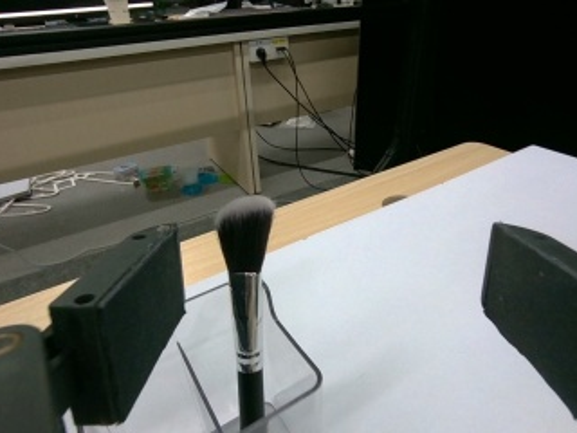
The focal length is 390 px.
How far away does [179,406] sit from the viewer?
22.8cm

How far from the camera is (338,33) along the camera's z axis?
1653mm

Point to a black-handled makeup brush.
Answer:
(246, 298)

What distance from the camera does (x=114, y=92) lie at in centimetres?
135.3

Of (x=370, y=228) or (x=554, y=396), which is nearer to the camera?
(x=554, y=396)

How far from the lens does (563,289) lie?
70mm

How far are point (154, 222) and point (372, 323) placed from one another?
156.7cm

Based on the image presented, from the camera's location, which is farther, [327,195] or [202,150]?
[202,150]

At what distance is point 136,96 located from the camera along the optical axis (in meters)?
1.389

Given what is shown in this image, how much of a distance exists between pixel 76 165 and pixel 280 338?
1462 millimetres

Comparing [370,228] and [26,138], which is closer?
[370,228]

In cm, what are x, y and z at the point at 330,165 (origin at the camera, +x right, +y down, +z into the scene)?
(22.4, -26.9, 204.8)

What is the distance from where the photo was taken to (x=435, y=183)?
0.511 metres

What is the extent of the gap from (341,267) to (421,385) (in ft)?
0.413

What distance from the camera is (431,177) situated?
1.723 feet

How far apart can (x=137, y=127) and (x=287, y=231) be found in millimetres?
1196

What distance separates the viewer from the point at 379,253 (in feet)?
1.201

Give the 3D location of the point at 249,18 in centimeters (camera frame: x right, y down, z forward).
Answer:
(-12.4, -63.8, 126.7)
